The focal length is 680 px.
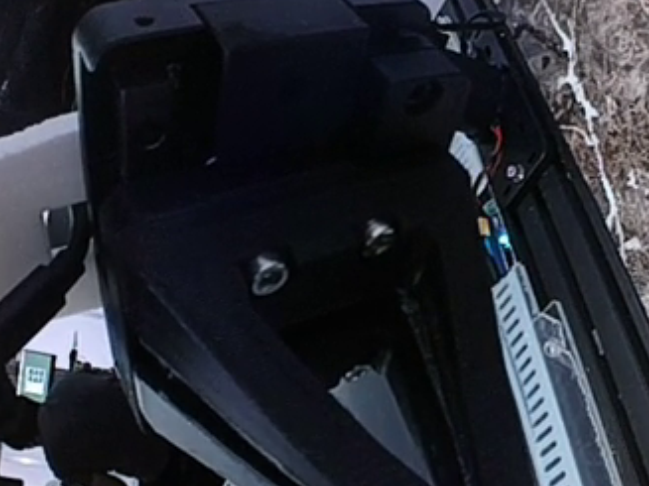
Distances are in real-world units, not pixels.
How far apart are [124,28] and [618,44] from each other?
1.320 ft

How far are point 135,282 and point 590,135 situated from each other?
392mm

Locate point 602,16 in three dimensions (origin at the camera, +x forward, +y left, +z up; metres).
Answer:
(0.436, -0.193, 0.163)

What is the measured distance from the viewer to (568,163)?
17.59 inches

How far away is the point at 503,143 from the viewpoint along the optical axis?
0.521 metres

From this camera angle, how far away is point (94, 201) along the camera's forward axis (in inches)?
4.83

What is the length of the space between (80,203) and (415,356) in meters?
0.072

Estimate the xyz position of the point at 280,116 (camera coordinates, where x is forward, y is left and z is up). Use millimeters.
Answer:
(116, 8, 22)

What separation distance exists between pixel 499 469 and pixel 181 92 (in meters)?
0.080

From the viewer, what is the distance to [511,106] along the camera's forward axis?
521 mm

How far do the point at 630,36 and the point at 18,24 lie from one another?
1.260ft

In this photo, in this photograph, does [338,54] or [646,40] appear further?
[646,40]

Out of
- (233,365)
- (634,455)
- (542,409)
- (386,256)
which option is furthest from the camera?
(542,409)

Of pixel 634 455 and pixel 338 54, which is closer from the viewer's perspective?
pixel 338 54

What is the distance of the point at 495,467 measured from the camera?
0.102 metres

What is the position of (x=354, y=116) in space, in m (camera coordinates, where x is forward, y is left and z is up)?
(0.123, -0.005, 0.023)

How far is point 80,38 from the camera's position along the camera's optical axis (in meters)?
0.102

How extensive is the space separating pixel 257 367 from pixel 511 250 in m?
0.419

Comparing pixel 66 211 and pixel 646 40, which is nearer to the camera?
pixel 66 211

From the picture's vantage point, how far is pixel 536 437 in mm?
415

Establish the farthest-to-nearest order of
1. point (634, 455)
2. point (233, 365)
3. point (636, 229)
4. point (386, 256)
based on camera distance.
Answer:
1. point (636, 229)
2. point (634, 455)
3. point (386, 256)
4. point (233, 365)

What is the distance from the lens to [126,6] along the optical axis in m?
0.105

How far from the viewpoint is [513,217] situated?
497mm
